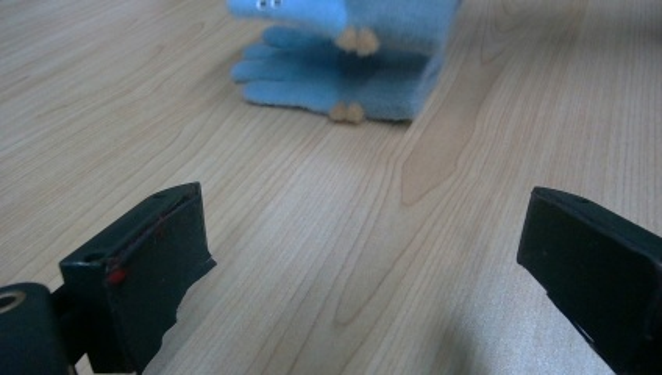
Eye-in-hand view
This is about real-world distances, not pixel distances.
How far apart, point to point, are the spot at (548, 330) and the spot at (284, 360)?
Roughly 0.087 metres.
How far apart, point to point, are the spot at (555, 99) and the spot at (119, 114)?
Roughly 0.254 metres.
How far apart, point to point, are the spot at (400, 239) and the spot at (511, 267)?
Roughly 0.042 metres.
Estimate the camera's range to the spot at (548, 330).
That's 0.110 metres.
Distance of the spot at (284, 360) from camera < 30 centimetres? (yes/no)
Yes.
